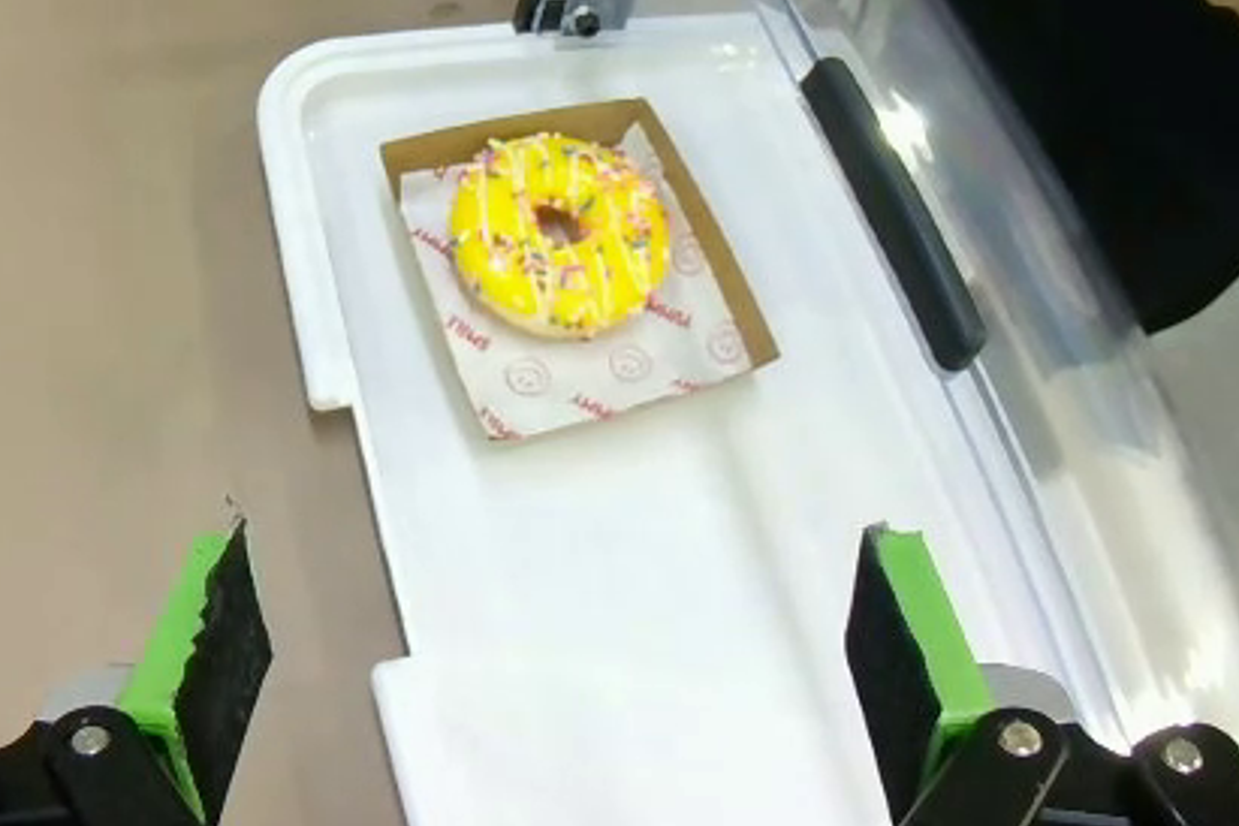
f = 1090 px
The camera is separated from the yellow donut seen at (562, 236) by 45 centimeters.
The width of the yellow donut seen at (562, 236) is 9 centimeters.
